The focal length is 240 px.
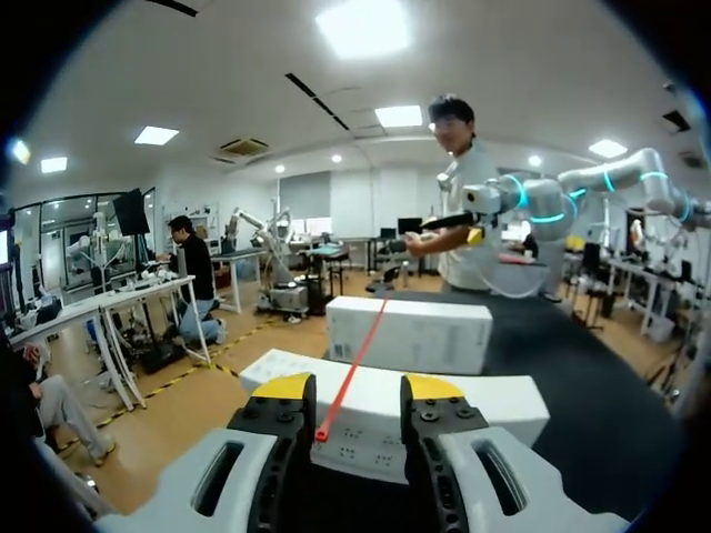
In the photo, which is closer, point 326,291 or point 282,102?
point 282,102

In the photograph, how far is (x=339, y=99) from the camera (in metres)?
2.239

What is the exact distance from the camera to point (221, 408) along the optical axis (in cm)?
110.6

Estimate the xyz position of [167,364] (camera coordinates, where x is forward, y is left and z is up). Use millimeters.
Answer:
(1411, 1680, -783)

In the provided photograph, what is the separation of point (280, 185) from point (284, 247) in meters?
3.719

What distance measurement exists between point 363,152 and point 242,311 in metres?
3.484

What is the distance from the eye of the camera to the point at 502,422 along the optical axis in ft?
0.413

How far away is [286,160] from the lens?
163.36 inches

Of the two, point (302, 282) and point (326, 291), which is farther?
point (326, 291)

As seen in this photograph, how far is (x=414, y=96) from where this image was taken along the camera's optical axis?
7.043ft

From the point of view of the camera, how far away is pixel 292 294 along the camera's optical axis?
2.620 meters

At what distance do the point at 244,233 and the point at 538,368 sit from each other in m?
5.652

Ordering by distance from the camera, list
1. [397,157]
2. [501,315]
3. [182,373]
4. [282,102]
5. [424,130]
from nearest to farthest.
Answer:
[501,315]
[182,373]
[282,102]
[424,130]
[397,157]

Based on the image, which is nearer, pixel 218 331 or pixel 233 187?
pixel 218 331

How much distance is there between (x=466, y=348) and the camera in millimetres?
344

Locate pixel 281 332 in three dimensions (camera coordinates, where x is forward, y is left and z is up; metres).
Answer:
(2.272, 0.813, -0.596)

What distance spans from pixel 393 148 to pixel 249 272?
12.902 ft

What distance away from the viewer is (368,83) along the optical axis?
6.290ft

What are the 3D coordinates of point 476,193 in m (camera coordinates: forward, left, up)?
(0.476, -0.266, 0.187)

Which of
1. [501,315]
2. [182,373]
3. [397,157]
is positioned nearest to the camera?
[501,315]

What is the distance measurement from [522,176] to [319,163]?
481.8 centimetres

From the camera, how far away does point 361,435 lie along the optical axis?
16.2cm
